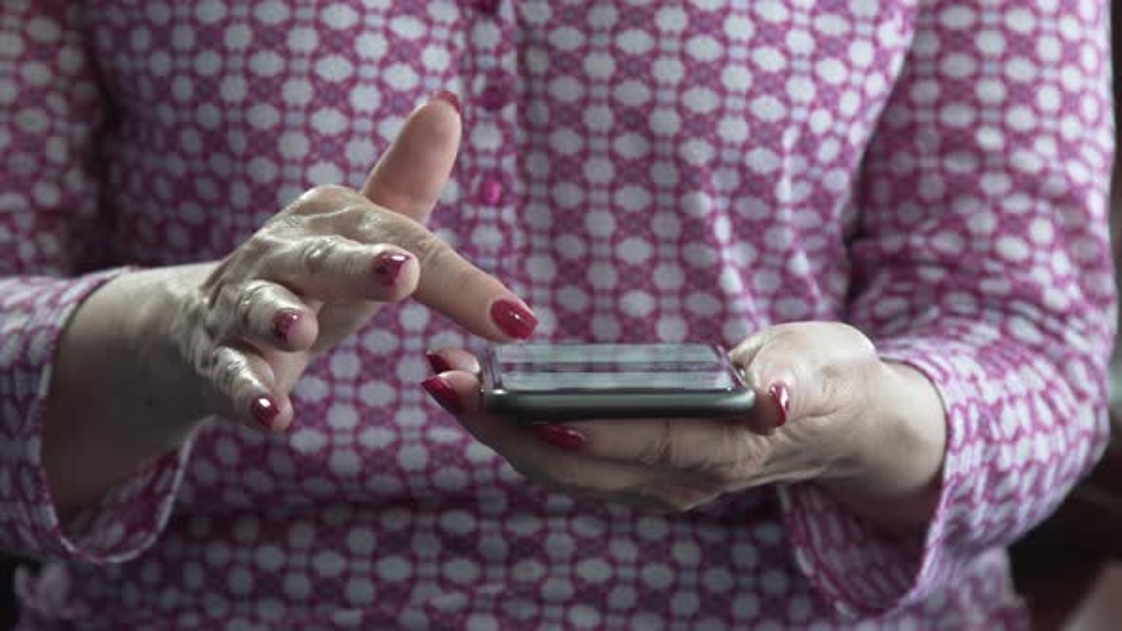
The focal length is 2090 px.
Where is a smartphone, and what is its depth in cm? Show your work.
Pixel: (611, 382)
Endpoints: (483, 381), (752, 390)
Size in pixels = sqrt((752 - 483)^2 + (390 - 381)^2) = 269 px
Real size: about 6.9 cm
Depth = focal length * real size / size in pixels = 2090 * 6.9 / 269 = 53.6 cm
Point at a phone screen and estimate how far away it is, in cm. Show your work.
Pixel: (611, 367)
Endpoints: (491, 365), (733, 371)
Size in pixels = sqrt((733 - 491)^2 + (371 - 365)^2) = 242 px
Real size: about 6.5 cm
Depth = focal length * real size / size in pixels = 2090 * 6.5 / 242 = 56.1 cm
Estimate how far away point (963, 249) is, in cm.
71.2
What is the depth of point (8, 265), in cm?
71.4
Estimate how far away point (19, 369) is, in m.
0.648
